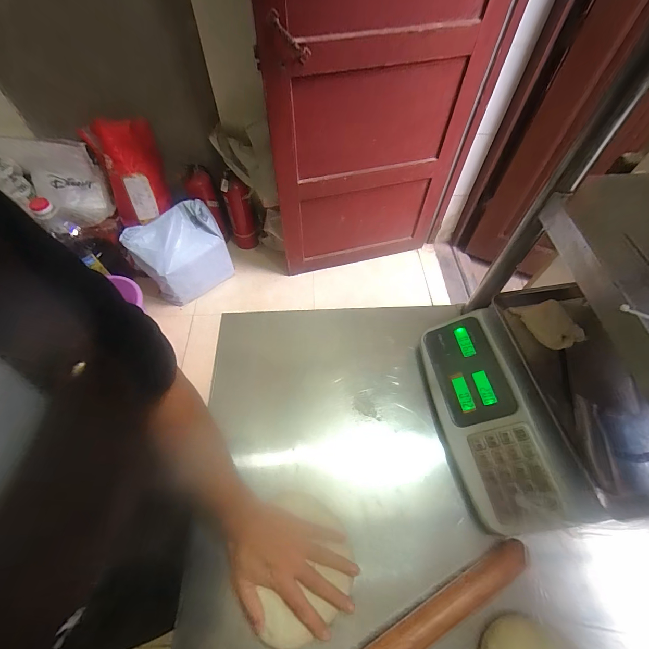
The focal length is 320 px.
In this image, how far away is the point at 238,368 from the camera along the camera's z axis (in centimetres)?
59.4

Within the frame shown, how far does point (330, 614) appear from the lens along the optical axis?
40.7cm

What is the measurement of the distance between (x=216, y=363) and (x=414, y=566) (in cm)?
43.9

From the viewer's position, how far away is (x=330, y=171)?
1.36 meters

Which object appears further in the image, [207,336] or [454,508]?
[207,336]

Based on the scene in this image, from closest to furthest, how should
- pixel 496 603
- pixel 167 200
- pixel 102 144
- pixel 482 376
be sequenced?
pixel 496 603 < pixel 482 376 < pixel 102 144 < pixel 167 200

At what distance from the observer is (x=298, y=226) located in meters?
1.57

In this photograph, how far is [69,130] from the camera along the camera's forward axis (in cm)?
133.6

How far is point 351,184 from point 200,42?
0.71 m

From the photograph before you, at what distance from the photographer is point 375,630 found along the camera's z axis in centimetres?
41.4

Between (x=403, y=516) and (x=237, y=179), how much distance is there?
4.862 ft

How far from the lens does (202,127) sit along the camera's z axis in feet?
4.37

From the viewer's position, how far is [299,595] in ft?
1.30

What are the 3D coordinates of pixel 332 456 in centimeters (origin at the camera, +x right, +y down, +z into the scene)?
(1.3, 21.5, 52.8)

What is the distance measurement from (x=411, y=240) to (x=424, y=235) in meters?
0.07

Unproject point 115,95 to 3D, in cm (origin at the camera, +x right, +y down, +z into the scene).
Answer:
(-84.6, -93.0, 131.3)

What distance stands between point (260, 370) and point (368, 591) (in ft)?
1.20

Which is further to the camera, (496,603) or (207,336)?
(207,336)

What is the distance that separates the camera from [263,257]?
1801mm

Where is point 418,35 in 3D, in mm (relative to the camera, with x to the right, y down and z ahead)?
(258, -795, 890)

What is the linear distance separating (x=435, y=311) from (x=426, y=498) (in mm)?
344

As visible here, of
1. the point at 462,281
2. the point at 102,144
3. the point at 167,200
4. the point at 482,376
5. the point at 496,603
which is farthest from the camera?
the point at 462,281

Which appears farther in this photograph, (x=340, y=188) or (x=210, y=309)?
(x=210, y=309)
